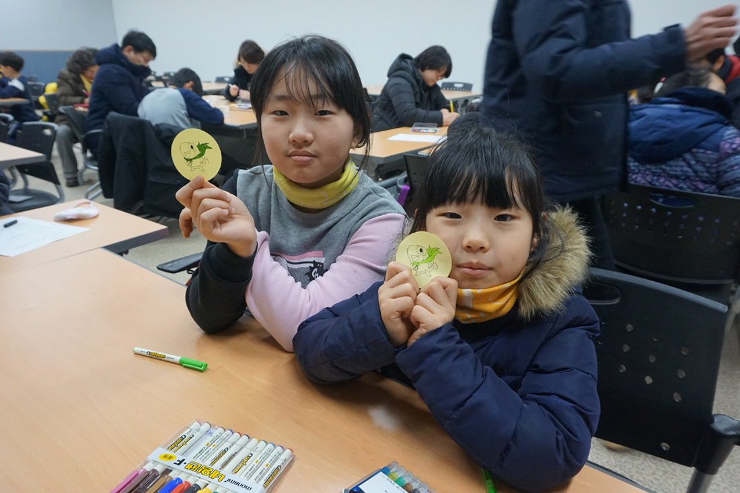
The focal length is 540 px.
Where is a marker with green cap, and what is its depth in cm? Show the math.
Position in the image: (173, 359)
Endpoints: (133, 350), (207, 367)
Size in pixels = √((207 − 133)² + (367 − 350)²) = 76 px
Physical size ≈ 11.0 cm
Depth = focal length × physical size ÷ size in pixels = 540 × 11.0 ÷ 76 = 78.2 cm
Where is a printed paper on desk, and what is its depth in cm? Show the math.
Position in the image: (416, 138)
Endpoints: (389, 137), (445, 138)
Size in pixels = √((445 − 389)² + (138 − 137)²) = 56 px
Physical size ≈ 25.9 cm
Depth = focal length × physical size ÷ size in pixels = 540 × 25.9 ÷ 56 = 249.8 cm
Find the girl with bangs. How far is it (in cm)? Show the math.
Position in the image: (482, 318)
Endpoints: (450, 134), (515, 487)
Size in pixels = √((515 − 450)² + (487 − 134)²) = 359 px
Physical size ≈ 44.7 cm
Depth = focal length × physical size ÷ size in pixels = 540 × 44.7 ÷ 359 = 67.2 cm
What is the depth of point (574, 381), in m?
0.632
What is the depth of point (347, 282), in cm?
83.6
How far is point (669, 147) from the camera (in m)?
1.428
